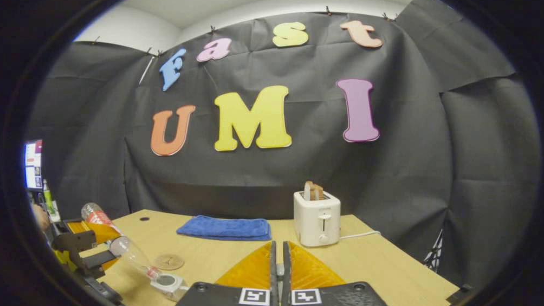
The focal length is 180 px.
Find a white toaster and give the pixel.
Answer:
[317, 217]

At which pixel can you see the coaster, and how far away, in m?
(169,261), 0.332 m

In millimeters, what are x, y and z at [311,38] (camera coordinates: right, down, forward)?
(206, -730, 755)

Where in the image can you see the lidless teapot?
(169, 282)

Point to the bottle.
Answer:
(130, 250)

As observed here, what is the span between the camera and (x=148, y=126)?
0.909m

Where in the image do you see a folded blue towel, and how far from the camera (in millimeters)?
(224,228), 588 millimeters

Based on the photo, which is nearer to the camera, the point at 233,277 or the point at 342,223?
the point at 233,277

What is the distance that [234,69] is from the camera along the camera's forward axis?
83.4 centimetres

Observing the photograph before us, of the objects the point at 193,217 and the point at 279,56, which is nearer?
the point at 193,217

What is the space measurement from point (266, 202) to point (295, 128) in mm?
376

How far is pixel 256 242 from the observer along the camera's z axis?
0.515 metres

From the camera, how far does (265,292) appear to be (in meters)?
0.058

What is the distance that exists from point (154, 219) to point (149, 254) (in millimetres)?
396

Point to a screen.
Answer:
(31, 163)

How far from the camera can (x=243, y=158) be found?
0.748 meters

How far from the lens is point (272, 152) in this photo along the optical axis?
0.723 m

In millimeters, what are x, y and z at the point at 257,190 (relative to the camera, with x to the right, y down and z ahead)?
(-62, 178, 717)

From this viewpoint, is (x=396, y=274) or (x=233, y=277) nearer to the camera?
(x=233, y=277)

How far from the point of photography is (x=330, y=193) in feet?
2.199

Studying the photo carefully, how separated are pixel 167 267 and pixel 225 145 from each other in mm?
612

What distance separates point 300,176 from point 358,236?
0.346 metres

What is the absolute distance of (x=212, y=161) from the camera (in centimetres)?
77.4
